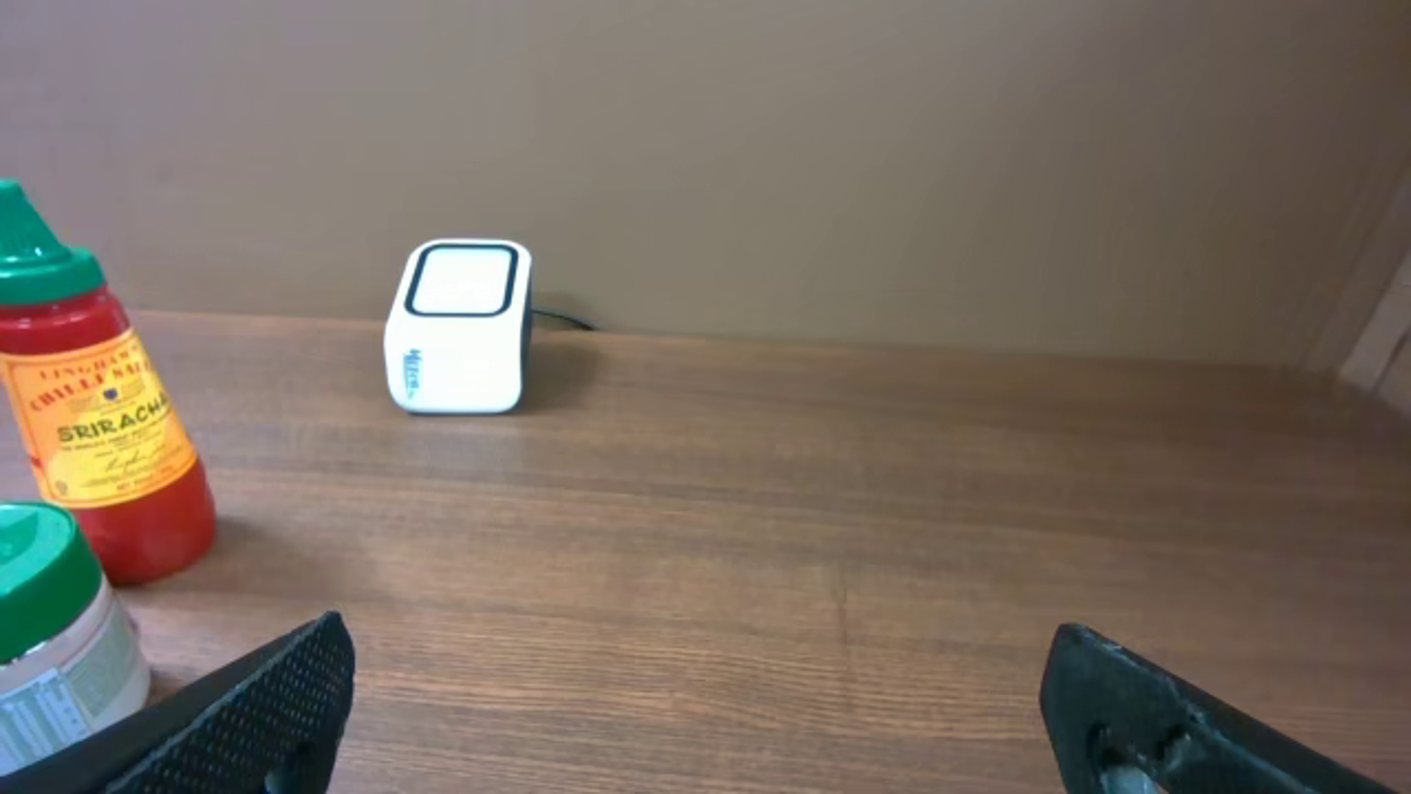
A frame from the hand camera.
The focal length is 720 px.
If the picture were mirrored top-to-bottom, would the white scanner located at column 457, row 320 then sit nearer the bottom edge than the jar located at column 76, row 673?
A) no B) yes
B
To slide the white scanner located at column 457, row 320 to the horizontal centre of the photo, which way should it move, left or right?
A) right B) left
A
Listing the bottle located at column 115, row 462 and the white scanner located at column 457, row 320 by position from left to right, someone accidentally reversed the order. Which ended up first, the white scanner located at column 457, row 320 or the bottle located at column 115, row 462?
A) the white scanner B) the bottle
A
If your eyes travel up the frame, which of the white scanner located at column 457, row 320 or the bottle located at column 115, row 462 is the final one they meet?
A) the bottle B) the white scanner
B
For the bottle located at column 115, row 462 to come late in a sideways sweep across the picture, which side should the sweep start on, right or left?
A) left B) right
B
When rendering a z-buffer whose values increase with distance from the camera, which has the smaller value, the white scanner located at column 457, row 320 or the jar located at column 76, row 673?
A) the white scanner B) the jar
B
